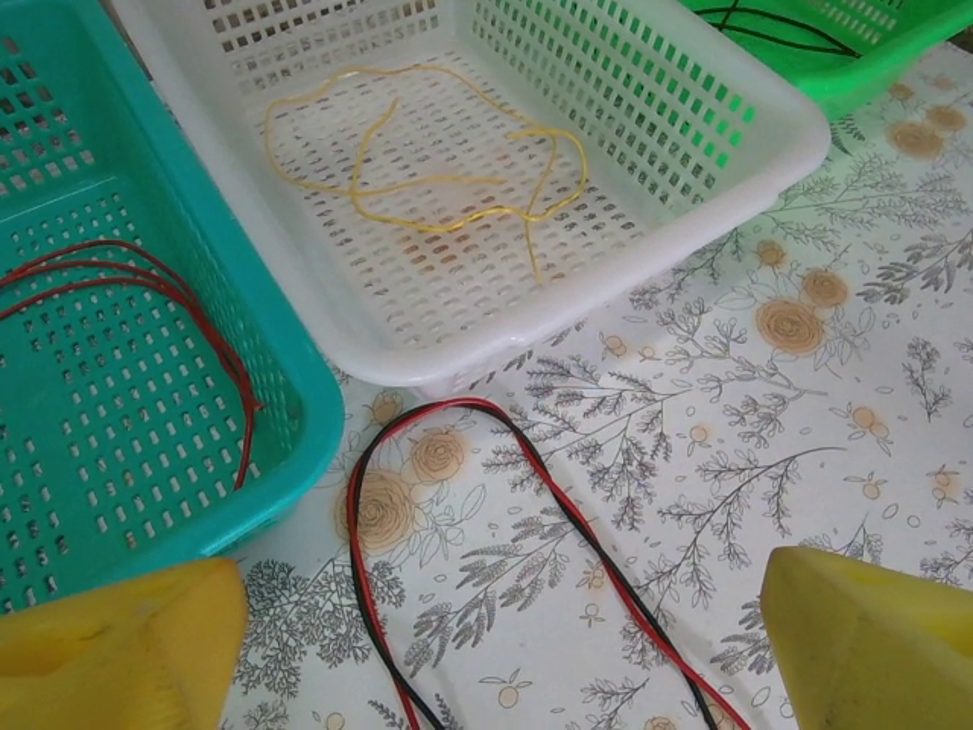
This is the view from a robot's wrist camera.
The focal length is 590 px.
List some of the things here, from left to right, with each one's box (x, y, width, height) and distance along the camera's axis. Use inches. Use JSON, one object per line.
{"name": "teal plastic basket", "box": [0, 0, 344, 613], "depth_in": 12.1}
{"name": "red and black wire", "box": [0, 239, 263, 252], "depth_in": 13.7}
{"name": "red wire", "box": [0, 260, 249, 126], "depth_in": 12.5}
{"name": "red wire", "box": [0, 277, 258, 214], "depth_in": 11.8}
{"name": "white plastic basket", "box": [114, 0, 716, 395], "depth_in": 13.4}

